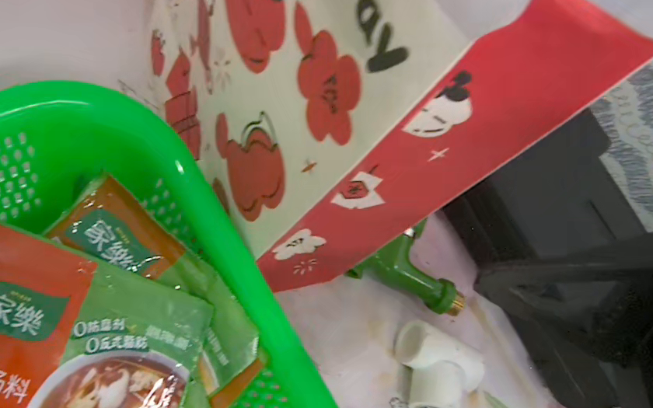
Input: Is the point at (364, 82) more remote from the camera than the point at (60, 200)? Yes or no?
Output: no
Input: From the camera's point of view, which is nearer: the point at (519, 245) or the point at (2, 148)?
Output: the point at (2, 148)
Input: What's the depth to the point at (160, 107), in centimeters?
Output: ~39 centimeters
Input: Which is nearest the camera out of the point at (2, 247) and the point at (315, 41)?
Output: the point at (315, 41)
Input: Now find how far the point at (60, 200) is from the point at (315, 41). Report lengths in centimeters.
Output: ~20 centimeters
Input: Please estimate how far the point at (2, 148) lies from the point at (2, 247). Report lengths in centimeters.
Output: ~5 centimeters
